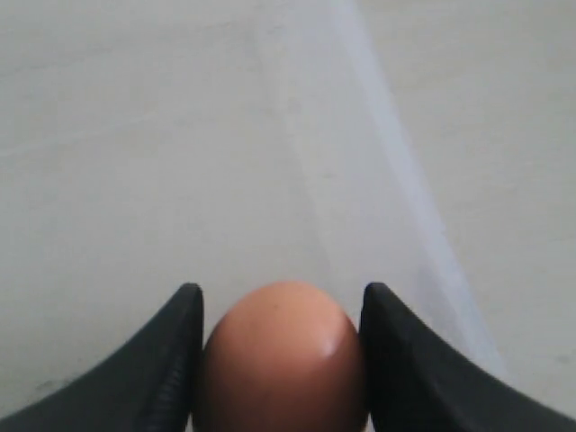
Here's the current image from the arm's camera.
camera-to-spot at pixel (404, 103) distance: 19.0 cm.
camera-to-spot at pixel (280, 139) distance: 18.6 cm.
3D dist the spot at pixel (368, 400) to the spot at pixel (280, 139): 11.1 cm.
the spot at pixel (539, 127) / the spot at pixel (404, 103) distance: 5.7 cm.
